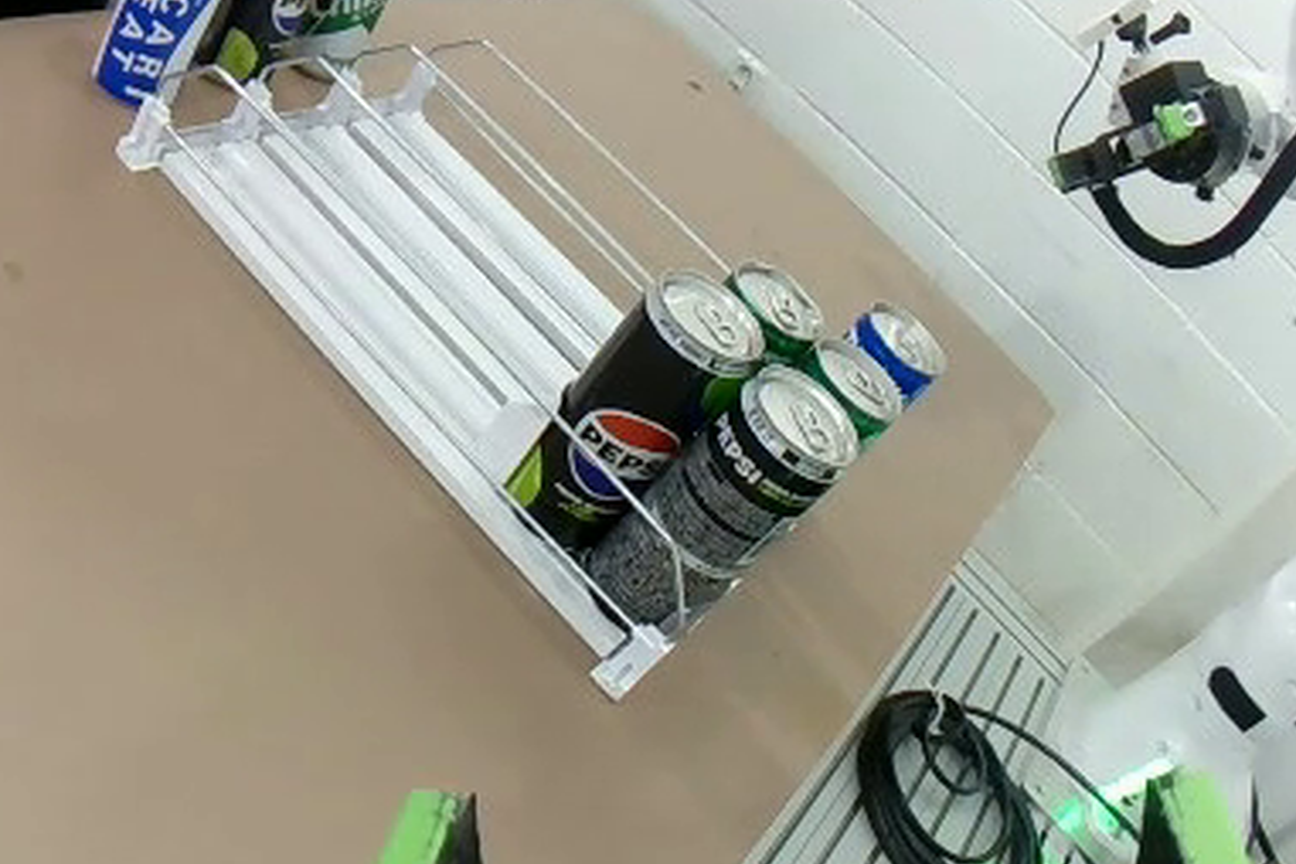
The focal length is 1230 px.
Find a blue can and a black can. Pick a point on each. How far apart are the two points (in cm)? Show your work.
Blue can: pixel (889, 335), depth ~ 61.8 cm
Black can: pixel (678, 358), depth ~ 49.8 cm
Difference in the image plane ~ 11.5 cm
Depth difference = 61.8 - 49.8 = 12.0 cm
Distance = sqrt(difference in the image plane**2 + depth difference**2) = sqrt(11.5**2 + 12.0**2) = 16.6 cm
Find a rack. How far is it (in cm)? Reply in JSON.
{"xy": [399, 250], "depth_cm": 67.0}
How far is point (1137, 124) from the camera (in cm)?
79.1
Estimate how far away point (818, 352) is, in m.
0.562
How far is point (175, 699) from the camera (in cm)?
41.8
